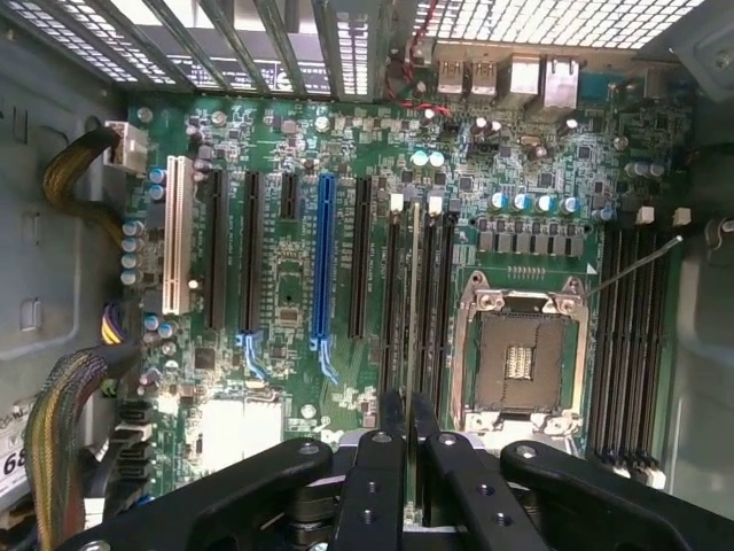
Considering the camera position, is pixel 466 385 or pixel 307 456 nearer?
pixel 307 456

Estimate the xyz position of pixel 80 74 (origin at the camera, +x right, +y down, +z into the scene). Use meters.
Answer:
(-0.140, -0.101, 0.219)

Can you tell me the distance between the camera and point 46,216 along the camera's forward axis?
203 millimetres

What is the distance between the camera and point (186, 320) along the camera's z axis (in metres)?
0.26

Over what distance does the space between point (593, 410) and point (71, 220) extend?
0.30 m

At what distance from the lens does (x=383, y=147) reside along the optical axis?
25.2cm

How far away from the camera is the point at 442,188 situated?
0.25m

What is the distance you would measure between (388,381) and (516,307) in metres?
0.09

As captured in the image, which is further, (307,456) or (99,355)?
(99,355)

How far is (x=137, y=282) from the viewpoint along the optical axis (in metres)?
0.25

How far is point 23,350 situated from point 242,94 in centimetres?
16.6

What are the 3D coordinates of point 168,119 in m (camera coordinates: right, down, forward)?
(-0.110, -0.089, 0.249)

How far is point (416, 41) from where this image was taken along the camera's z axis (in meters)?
0.22

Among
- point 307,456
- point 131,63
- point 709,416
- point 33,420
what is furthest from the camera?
point 709,416

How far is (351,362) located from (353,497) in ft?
0.58

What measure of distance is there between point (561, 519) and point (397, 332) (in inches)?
6.48

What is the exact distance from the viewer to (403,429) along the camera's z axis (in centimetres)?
12.1

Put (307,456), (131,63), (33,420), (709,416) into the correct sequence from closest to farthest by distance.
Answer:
(307,456), (33,420), (131,63), (709,416)

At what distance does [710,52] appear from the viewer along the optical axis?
0.19 metres

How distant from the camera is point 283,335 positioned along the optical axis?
258 mm

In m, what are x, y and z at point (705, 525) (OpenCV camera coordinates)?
(0.057, 0.041, 0.075)

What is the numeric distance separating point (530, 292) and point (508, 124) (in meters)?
0.10

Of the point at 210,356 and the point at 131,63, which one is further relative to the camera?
the point at 210,356
